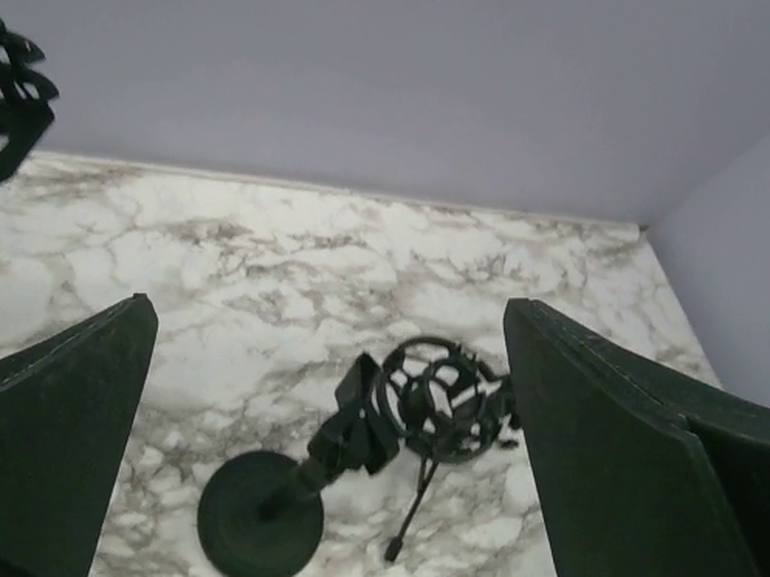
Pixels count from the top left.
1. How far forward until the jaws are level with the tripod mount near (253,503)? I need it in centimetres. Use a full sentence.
Along the tool axis, the tripod mount near (253,503) sits beyond the tool tip by 7.5 centimetres.
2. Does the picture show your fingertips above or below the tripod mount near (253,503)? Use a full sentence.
The fingertips appear above the tripod mount near (253,503) in the picture.
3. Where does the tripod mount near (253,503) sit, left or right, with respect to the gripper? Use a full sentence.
Relative to my fingers, the tripod mount near (253,503) is on my left.
